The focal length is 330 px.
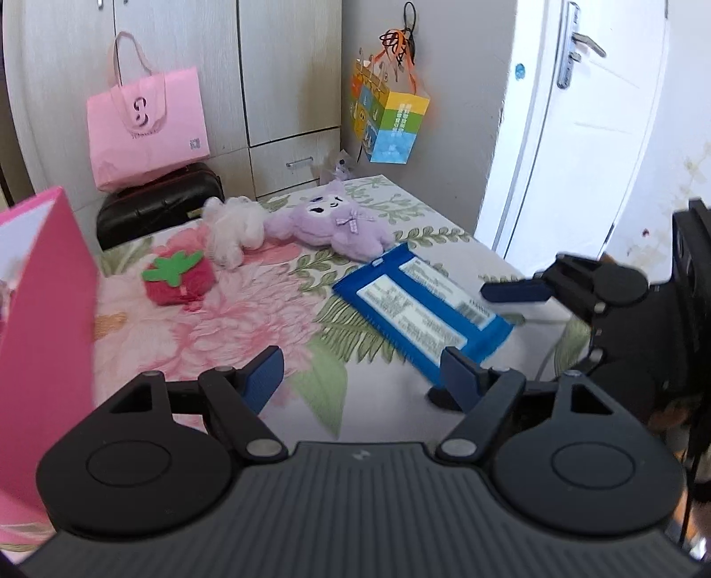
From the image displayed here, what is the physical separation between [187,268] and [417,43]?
29.65 inches

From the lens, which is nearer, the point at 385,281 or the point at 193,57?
the point at 385,281

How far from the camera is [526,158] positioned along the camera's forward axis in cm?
65.7

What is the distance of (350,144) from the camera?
1100mm

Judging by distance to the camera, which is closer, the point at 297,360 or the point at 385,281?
the point at 297,360

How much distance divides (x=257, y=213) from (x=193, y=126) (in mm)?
582

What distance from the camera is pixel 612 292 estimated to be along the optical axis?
164 mm

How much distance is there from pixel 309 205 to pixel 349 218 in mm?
44

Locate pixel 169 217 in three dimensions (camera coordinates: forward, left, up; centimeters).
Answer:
(70.6, 46.1, 13.7)

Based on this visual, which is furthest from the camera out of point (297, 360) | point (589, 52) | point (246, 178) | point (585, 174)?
point (246, 178)

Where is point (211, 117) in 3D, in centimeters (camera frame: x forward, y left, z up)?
(82.4, 43.1, 45.8)

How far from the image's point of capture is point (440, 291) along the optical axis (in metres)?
0.257

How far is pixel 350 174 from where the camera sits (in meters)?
1.125

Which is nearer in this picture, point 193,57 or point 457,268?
point 457,268

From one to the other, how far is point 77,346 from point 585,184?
1193 mm

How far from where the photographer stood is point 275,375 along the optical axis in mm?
130

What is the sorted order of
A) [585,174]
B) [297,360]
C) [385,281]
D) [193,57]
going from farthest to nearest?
[585,174], [193,57], [385,281], [297,360]

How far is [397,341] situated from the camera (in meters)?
0.235

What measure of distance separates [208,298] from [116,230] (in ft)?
1.952

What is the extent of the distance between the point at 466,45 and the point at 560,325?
23.69 inches

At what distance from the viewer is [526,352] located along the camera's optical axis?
9.38 inches

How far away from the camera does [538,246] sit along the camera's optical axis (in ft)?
3.017

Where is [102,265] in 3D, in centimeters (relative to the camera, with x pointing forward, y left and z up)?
(29.5, 29.1, 0.9)
